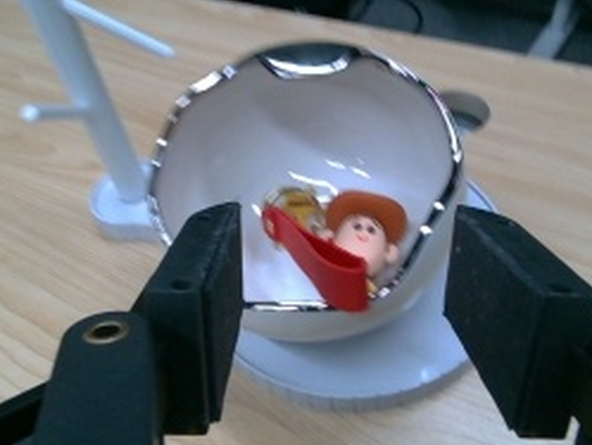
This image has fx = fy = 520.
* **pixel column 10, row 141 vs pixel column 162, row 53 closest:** pixel column 162, row 53
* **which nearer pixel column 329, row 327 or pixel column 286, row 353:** pixel column 329, row 327
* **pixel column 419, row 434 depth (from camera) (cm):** 22.4
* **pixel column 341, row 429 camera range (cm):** 23.0
